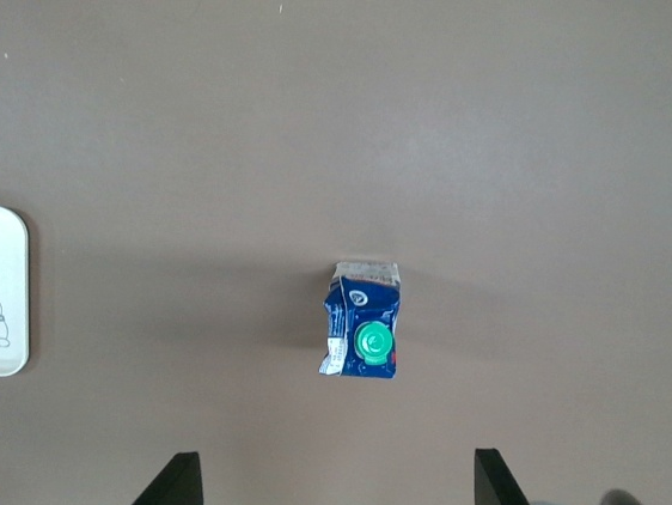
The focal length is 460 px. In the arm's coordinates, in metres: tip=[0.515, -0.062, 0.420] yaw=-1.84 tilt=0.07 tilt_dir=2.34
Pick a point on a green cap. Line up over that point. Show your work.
Green cap: pixel (372, 335)
Going straight down, the gripper lands at: (362, 312)
Error right in the image ≈ 0.008 m
Error up in the image ≈ -0.019 m
Image right, in the arm's axes = (cos(yaw), sin(yaw)) = (cos(-1.84), sin(-1.84)) = (-0.266, -0.964)
Image up, in the arm's axes = (-sin(yaw), cos(yaw)) = (0.964, -0.266)
Move = error right * image right + error up * image up = 0.008 * (-0.266, -0.964) + (-0.019) * (0.964, -0.266) = (-0.020, -0.003) m
New position = tip + move = (0.515, -0.062) + (-0.020, -0.003) = (0.495, -0.065) m
Distance to move = sqrt((-0.020)^2 + (-0.003)^2) = 0.02022 m
Lined up to begin with (within 0.02 m)? 0.02022 >= 0.02, so no
